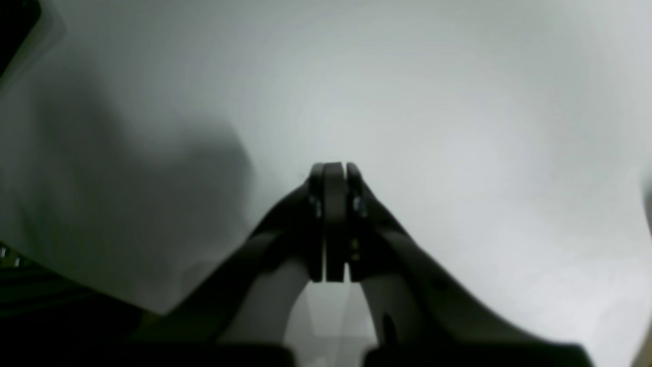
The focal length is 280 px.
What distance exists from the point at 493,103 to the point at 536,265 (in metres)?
0.113

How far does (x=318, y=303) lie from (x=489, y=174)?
0.488ft

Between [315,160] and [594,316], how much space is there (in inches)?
8.15

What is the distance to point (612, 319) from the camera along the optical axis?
168 mm

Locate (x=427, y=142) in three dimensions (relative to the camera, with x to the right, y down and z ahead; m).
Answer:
(0.068, -0.031, 0.198)

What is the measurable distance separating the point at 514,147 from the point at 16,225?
1.262 ft

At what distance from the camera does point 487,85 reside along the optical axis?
196mm

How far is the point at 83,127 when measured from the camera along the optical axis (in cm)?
22.5

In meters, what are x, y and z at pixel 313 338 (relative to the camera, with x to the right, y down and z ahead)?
(-0.013, 0.106, 0.193)

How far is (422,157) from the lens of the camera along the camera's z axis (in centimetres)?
19.7

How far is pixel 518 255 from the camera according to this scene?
0.181m

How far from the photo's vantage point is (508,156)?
7.43 inches

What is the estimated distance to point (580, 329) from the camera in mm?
170

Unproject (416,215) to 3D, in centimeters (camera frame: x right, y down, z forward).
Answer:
(5.9, 2.0, 19.3)

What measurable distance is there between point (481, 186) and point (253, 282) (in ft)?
0.578

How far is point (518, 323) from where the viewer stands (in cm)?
17.6

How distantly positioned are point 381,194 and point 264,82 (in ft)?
0.424

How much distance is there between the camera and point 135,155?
0.741ft
